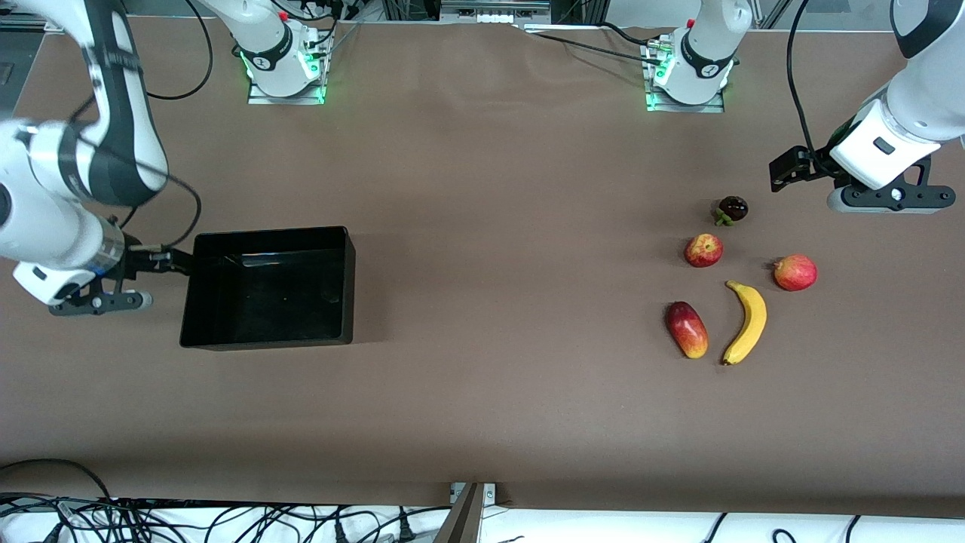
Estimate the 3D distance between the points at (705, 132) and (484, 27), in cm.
63.7
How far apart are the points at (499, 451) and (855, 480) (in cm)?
70.6
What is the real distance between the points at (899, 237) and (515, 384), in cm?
96.0
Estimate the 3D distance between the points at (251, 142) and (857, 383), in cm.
148.4
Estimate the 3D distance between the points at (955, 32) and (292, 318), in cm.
109.4
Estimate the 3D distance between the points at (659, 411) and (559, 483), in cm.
25.4
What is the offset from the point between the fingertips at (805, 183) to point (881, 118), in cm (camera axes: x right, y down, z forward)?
-5.8, -3.1, -20.9
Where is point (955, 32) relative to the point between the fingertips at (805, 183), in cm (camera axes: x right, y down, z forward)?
-5.8, -8.1, -28.9
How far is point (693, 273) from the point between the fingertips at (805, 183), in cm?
41.3
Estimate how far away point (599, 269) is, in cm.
111.4
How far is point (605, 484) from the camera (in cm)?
97.0
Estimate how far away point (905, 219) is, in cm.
115.6
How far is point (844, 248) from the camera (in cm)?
113.4
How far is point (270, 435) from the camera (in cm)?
99.9
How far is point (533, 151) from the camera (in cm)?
121.4
